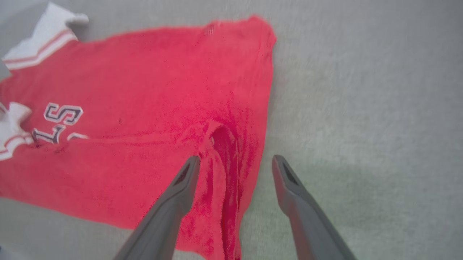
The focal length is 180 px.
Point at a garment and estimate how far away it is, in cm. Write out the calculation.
Location: (140, 99)
Endpoints: (118, 226), (142, 31)
Span in the image = √((142 − 118)² + (226 − 31)²) = 196 px
Real span ≈ 23.1 cm
Distance = focal length × real span / span in the image = 180 × 23.1 / 196 = 21.2 cm
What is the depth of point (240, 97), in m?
0.164
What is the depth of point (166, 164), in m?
0.174
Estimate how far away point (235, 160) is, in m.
0.155
